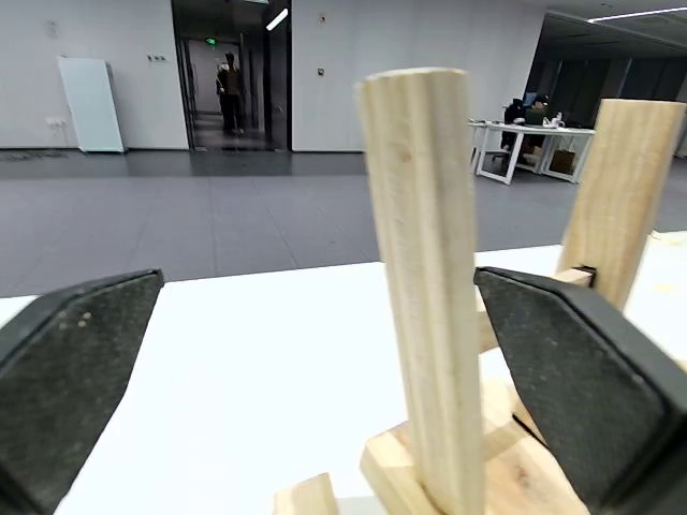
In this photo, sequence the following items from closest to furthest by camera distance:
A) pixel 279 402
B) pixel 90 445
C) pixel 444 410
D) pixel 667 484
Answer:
1. pixel 667 484
2. pixel 90 445
3. pixel 444 410
4. pixel 279 402

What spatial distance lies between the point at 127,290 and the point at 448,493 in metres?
0.173

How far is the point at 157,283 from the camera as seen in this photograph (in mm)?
93

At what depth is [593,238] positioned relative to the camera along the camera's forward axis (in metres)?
0.204

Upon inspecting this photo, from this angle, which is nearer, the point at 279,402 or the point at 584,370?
the point at 584,370

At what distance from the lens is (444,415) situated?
14.5cm

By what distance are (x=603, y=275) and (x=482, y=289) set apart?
166 mm

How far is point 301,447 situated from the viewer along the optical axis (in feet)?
0.728

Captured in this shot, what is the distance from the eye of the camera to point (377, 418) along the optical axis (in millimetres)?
246

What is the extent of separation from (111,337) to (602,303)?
0.342 ft

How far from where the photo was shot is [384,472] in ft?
0.616

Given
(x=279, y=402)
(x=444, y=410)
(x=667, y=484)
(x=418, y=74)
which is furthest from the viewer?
(x=279, y=402)

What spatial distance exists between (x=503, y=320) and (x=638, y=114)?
185 millimetres

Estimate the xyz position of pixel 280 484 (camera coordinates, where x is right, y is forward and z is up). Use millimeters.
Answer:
(-36, 200, -133)

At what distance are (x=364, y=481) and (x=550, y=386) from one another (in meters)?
0.178

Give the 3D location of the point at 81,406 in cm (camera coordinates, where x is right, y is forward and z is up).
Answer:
(-5.2, 6.6, -2.8)

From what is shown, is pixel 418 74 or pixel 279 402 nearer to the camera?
pixel 418 74

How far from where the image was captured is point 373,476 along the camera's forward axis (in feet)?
0.649

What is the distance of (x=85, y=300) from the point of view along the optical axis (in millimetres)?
66

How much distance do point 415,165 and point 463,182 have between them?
1.7cm

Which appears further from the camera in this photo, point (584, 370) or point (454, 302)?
point (454, 302)

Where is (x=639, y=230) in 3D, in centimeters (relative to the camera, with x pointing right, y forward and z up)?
(17.2, 18.6, 2.2)

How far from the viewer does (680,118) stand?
16.8 centimetres
